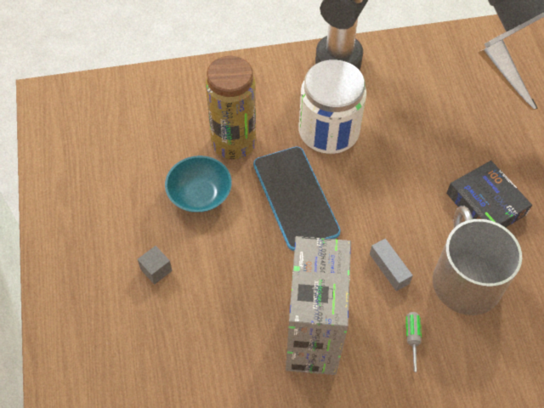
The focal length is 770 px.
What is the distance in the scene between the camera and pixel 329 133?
40.44 inches

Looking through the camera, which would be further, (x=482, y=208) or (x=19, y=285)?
(x=19, y=285)

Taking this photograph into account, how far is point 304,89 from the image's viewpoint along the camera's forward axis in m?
1.007

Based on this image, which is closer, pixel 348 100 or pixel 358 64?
pixel 348 100

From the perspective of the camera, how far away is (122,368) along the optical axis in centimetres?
91.1

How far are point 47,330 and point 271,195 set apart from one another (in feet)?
1.092

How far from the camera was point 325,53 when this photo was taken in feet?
3.691

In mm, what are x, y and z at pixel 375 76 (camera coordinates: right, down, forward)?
(154, -190, 1148)

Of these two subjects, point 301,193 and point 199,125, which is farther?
point 199,125

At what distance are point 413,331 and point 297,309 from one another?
0.656 ft

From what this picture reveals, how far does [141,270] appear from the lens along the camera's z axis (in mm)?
978

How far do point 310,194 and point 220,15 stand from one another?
1.615m

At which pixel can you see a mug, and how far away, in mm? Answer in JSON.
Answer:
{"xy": [478, 261], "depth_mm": 985}

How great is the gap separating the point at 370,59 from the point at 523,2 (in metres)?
0.264

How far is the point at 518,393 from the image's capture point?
90.0 centimetres

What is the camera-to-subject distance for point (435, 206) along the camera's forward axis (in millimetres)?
1031

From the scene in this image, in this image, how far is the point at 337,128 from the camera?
1019 millimetres

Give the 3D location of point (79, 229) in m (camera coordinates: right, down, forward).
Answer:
(-0.253, 0.033, 1.008)
